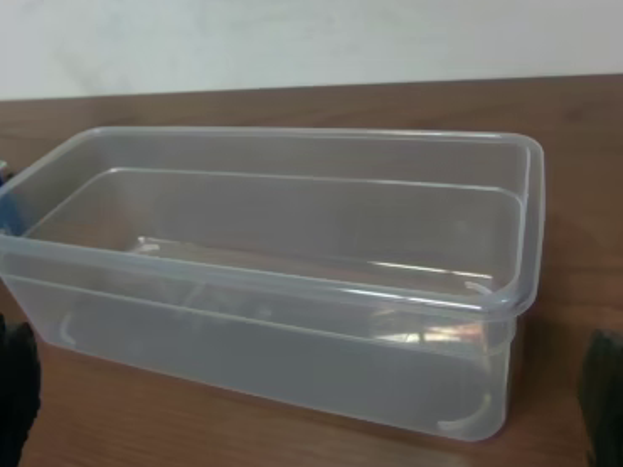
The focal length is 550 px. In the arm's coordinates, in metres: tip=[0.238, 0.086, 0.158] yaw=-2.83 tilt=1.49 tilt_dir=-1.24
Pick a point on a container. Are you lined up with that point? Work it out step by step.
Container: pixel (340, 317)
Going straight down, the gripper lands: below the image
Gap right in the image: about -0.006 m
Gap up in the image: about 0.103 m
Image right, in the arm's axes = (cos(yaw), sin(yaw)) = (cos(-2.83), sin(-2.83)) = (-0.952, -0.307)
Image up, in the arm's axes = (-sin(yaw), cos(yaw)) = (0.307, -0.952)
Move = gap right * image right + gap up * image up = -0.006 * (-0.952, -0.307) + 0.103 * (0.307, -0.952) = (0.037, -0.096) m
New position = tip + move = (0.238, 0.086) + (0.037, -0.096) = (0.275, -0.010) m
Distance to move = sqrt(0.037^2 + (-0.096)^2) = 0.103 m
Lined up (within 0.02 m)? 0.103 >= 0.02, so no
